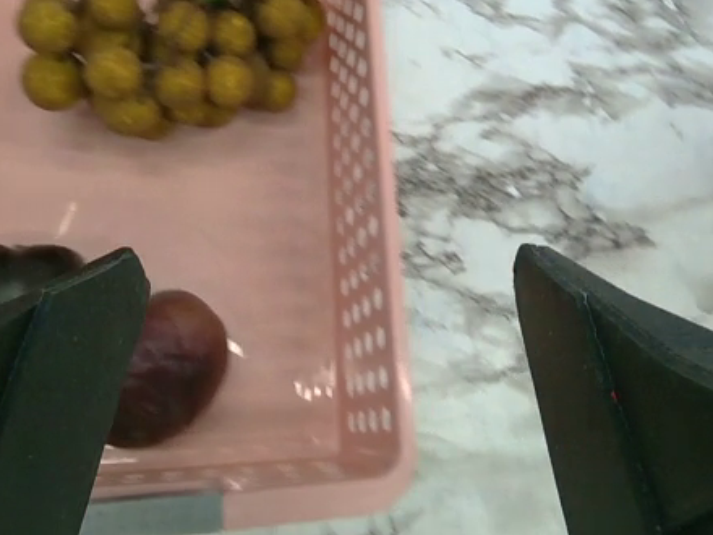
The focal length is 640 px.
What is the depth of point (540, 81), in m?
0.395
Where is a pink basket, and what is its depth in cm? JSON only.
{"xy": [264, 216], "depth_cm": 32.1}
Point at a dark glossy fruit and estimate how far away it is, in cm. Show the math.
Position in the image: (179, 365)
Endpoints: (154, 442), (199, 299)
Size in pixels = √((199 − 154)² + (442 − 299)²) = 150 px
Physical size ≈ 5.7 cm
Distance = focal length × physical size / size in pixels = 640 × 5.7 / 150 = 24.3 cm
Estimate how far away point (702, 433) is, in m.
0.070
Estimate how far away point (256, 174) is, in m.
0.329
